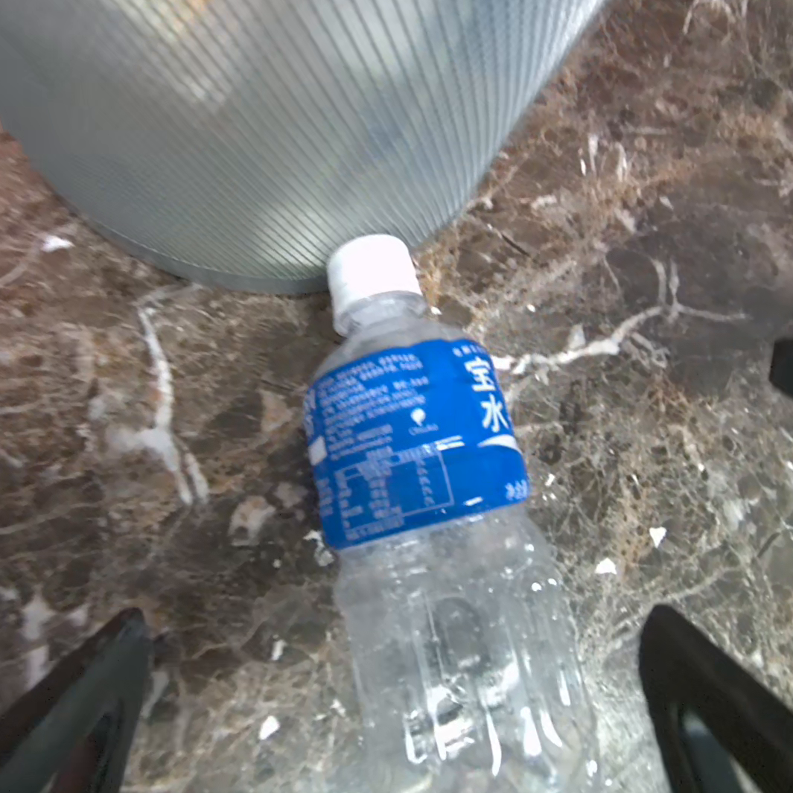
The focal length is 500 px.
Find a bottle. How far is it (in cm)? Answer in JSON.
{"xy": [476, 711], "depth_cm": 11.8}
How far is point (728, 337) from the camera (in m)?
0.25
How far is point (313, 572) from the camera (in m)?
0.17
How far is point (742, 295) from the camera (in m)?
0.26
